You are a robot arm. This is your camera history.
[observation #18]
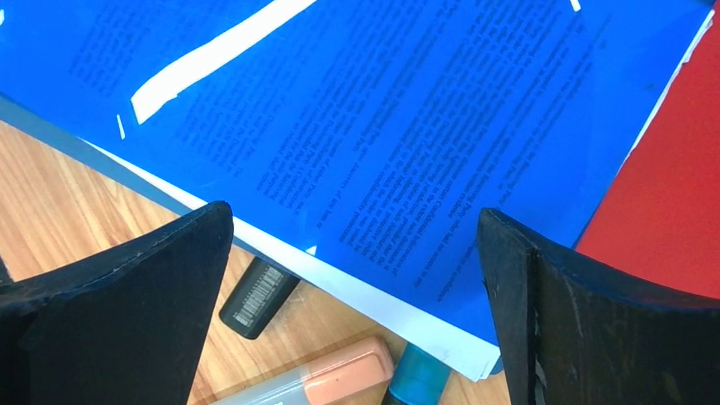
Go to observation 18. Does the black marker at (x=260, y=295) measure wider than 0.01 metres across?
Yes.
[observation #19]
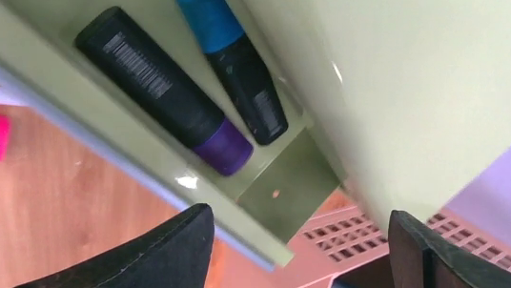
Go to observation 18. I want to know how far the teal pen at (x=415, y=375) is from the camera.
0.217 metres.
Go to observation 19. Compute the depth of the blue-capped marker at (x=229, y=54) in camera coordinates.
0.201 metres.
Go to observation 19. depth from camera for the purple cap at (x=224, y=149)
0.220 metres.
